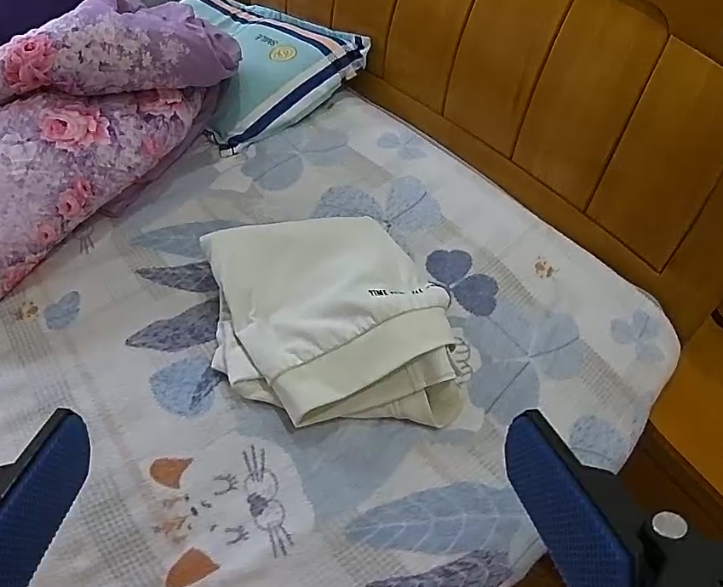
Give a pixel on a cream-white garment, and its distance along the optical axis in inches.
336,310, 27 inches

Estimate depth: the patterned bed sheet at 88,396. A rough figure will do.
24 inches

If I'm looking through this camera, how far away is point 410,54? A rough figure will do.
39 inches

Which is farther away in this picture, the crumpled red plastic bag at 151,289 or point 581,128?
no crumpled red plastic bag in this image

